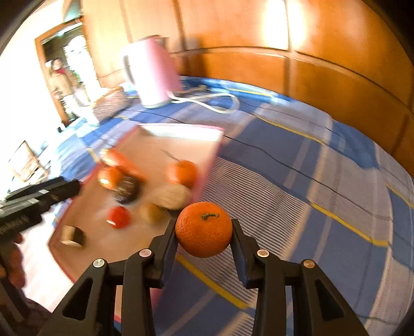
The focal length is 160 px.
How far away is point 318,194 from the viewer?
7.36 inches

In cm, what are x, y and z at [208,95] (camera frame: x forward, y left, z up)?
(46.0, -1.5, 27.4)

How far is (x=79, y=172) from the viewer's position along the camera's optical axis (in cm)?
28.1

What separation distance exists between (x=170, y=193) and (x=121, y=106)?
0.54 meters

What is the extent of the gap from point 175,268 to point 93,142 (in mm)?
440

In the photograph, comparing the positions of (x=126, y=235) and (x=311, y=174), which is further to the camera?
(x=311, y=174)

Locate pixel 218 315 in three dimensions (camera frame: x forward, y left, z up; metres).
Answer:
(0.110, -0.014, -0.128)

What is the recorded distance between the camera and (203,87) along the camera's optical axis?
0.50 m

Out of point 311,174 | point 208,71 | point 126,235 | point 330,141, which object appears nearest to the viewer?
point 126,235

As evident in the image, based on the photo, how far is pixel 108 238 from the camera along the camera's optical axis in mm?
173

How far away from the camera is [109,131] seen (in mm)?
411

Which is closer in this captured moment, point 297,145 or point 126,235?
point 126,235

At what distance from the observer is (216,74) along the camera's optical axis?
1.516ft

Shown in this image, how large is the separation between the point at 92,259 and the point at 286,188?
283mm

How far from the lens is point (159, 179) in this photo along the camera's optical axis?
232mm

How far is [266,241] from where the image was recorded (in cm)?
15.8

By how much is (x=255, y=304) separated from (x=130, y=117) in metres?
0.54

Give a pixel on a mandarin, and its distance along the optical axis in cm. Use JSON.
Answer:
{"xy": [203, 229], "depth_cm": 9.4}
